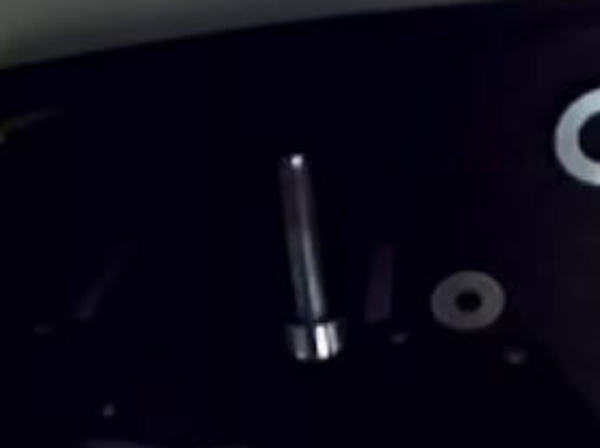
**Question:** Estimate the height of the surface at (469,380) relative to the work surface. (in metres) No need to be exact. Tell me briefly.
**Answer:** Its height is 0.08 metres.

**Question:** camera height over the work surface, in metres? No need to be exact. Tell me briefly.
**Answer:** The camera is at 0.17 metres.

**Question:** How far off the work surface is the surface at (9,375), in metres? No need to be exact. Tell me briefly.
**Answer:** Its height is 0.08 metres.

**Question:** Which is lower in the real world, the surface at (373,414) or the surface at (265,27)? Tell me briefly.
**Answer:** It's the surface at (265,27).

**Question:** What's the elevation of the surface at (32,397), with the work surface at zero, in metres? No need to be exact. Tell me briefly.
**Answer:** Its height is 0.08 metres.

